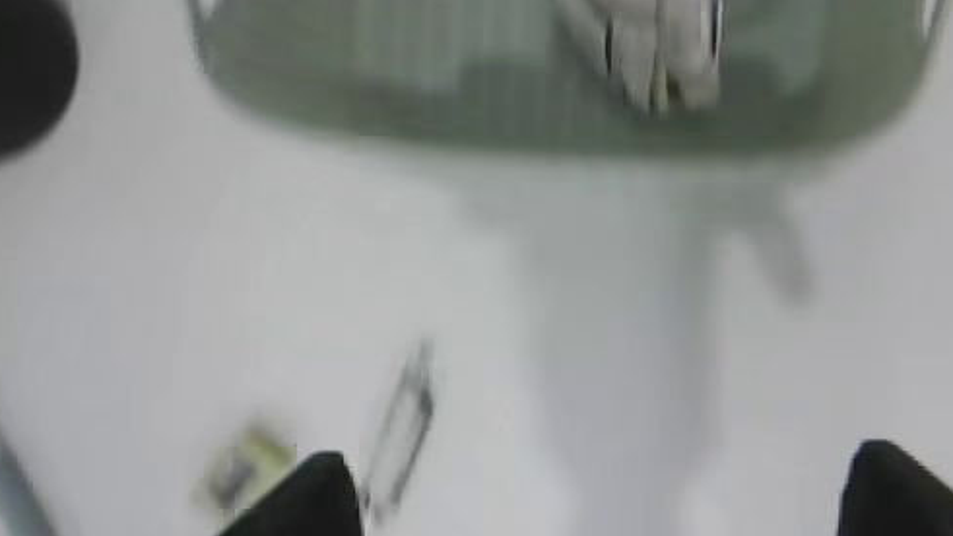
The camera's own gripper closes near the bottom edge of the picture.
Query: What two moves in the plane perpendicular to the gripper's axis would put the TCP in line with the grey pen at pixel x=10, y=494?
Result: Left 20.9 cm / down 12.7 cm
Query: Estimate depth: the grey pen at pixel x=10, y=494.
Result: 34.4 cm
